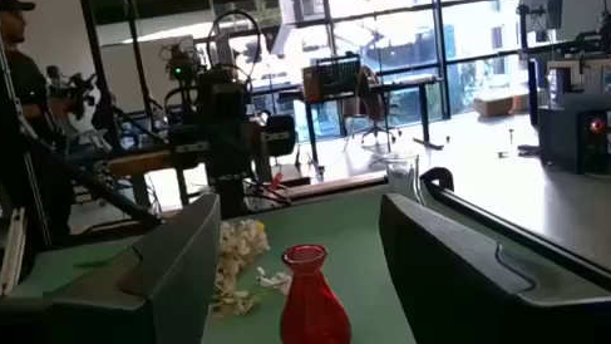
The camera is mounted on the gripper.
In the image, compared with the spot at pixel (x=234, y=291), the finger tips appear higher.
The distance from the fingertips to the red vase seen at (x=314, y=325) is 30.1 cm.
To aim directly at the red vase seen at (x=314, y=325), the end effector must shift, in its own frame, down.
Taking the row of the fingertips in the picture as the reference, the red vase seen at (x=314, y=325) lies below it.
